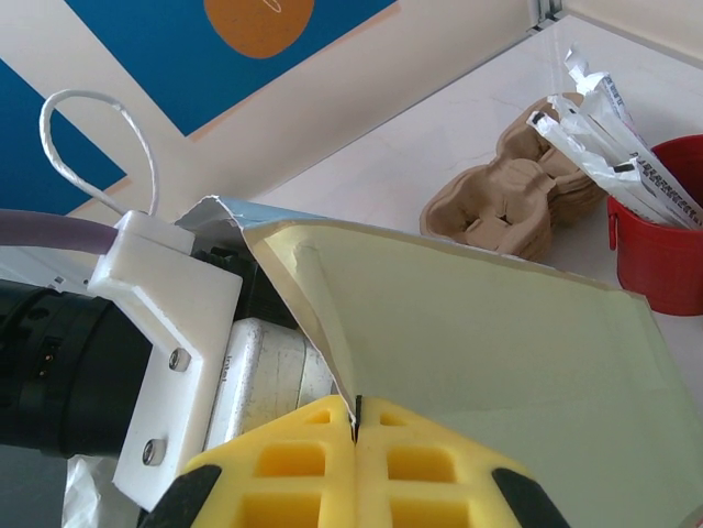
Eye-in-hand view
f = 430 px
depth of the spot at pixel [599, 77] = 0.276 metres
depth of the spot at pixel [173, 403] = 0.093 metres
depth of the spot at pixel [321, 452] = 0.070 metres
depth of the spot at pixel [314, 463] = 0.072 metres
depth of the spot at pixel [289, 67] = 0.700 metres
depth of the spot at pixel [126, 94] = 0.655 metres
